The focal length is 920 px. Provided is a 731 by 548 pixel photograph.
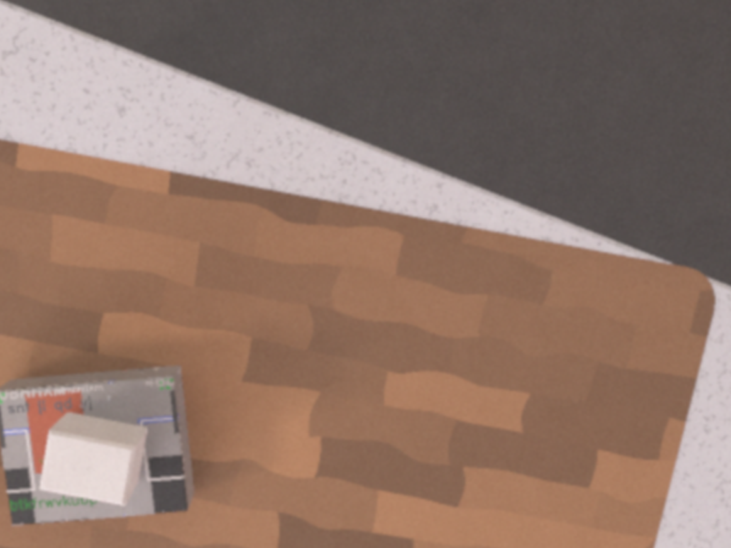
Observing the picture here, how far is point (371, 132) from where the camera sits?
1195mm

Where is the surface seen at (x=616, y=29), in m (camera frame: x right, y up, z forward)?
(0.314, 0.306, 1.205)

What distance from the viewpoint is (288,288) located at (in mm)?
438

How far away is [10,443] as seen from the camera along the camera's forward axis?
1.338ft

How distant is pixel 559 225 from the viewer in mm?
445

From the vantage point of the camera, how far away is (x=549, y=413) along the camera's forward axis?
1.485 feet

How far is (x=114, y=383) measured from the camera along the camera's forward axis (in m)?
0.409

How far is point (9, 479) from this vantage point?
1.342 feet

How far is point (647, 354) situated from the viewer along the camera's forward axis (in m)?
0.453

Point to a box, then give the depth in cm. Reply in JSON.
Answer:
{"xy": [102, 400], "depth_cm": 40.9}

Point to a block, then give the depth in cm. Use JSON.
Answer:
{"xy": [93, 459], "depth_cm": 37.7}
